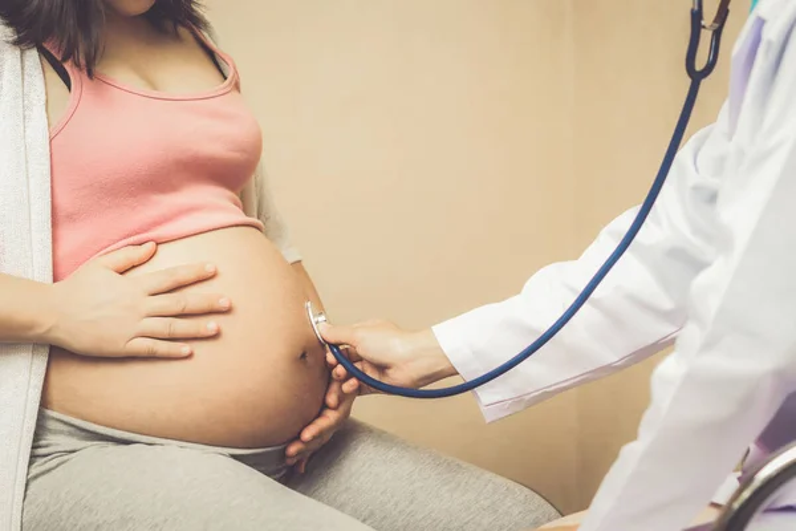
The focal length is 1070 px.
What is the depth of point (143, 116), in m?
1.059
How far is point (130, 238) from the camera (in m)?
1.052
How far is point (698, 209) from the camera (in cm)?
92.2
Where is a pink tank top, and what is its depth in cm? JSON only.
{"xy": [146, 165], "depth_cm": 104.3}
